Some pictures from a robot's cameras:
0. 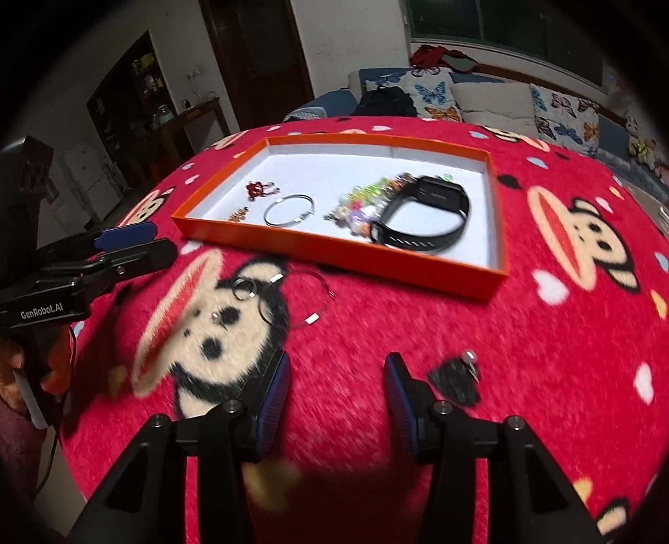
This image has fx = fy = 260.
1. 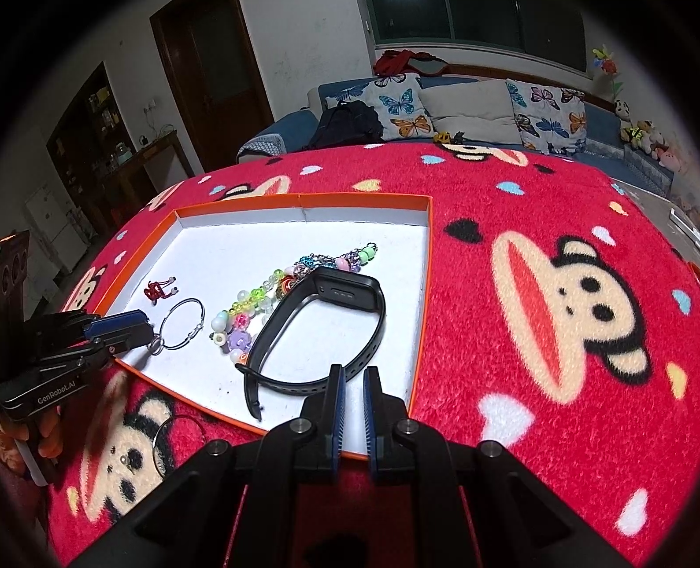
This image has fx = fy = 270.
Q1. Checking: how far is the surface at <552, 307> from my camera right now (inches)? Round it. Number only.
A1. 6

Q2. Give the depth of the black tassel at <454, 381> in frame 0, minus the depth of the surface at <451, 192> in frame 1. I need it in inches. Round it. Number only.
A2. -5

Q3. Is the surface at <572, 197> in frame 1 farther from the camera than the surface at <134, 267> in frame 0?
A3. yes

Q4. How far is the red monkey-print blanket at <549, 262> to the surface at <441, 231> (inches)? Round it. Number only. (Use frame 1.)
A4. 4

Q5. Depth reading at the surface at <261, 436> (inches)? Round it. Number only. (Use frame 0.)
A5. 3

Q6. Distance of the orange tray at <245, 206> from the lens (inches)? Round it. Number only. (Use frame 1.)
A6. 10

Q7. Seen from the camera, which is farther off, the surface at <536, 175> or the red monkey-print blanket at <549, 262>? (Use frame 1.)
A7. surface at <536, 175>

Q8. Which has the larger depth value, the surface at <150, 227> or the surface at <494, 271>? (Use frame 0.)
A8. surface at <150, 227>

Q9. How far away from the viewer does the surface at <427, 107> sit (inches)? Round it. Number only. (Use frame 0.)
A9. 48

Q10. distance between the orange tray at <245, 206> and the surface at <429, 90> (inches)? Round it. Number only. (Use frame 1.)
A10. 61

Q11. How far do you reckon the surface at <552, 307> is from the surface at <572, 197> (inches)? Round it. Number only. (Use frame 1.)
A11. 7

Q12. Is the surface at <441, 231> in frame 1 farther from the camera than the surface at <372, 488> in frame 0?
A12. yes

